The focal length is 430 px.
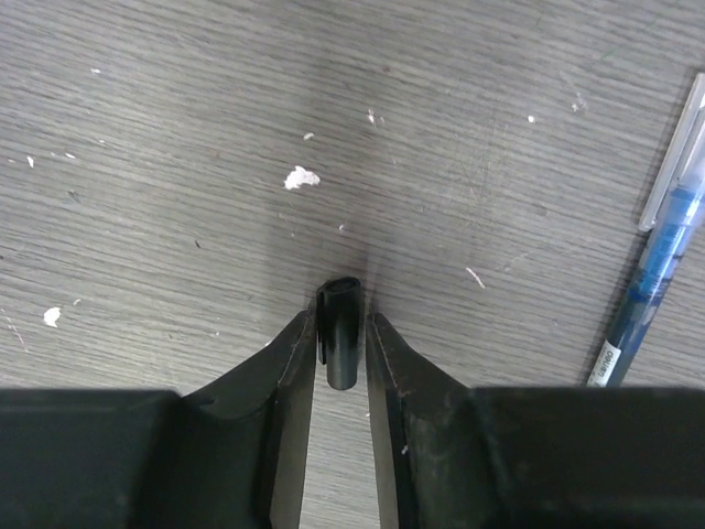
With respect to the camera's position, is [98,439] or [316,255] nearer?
[98,439]

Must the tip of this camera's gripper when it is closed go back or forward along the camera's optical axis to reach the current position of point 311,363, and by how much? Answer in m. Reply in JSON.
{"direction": "back", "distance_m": 0.027}

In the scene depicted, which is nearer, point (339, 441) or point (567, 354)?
point (567, 354)

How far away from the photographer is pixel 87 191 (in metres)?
0.134

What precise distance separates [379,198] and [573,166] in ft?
0.188

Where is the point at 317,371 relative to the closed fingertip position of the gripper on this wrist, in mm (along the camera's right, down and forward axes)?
(-9, 21, 13)

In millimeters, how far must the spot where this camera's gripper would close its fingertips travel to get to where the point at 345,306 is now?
11

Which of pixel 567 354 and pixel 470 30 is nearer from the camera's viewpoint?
pixel 470 30

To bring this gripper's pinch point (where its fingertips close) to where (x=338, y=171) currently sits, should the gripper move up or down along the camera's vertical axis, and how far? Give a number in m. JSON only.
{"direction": "up", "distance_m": 0.047}

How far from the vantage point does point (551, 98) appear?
11.7 centimetres

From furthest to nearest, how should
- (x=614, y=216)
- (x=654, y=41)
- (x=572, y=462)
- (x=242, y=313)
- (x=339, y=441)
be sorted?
(x=339, y=441)
(x=242, y=313)
(x=614, y=216)
(x=654, y=41)
(x=572, y=462)

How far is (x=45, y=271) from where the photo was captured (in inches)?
5.82

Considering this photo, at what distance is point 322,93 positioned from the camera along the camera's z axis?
11.9 centimetres

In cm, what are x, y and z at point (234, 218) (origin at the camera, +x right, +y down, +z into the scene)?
(-3.6, -1.6, 13.7)

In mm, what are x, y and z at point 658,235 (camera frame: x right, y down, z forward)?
(93, -10, 128)

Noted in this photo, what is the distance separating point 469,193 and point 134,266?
112 millimetres

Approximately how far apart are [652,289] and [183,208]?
148 mm

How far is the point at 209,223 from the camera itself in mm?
138

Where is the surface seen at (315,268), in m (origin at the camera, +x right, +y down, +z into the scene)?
(-0.010, 0.000, 0.143)

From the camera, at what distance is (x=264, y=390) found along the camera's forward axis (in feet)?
0.262

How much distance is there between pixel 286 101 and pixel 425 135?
0.132 feet

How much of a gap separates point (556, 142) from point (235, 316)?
11.7 centimetres

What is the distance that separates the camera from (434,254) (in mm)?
139

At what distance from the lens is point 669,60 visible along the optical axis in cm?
11.2

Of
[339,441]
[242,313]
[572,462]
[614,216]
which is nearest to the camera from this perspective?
[572,462]

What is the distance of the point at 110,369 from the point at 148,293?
41 mm

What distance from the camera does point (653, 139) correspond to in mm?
121
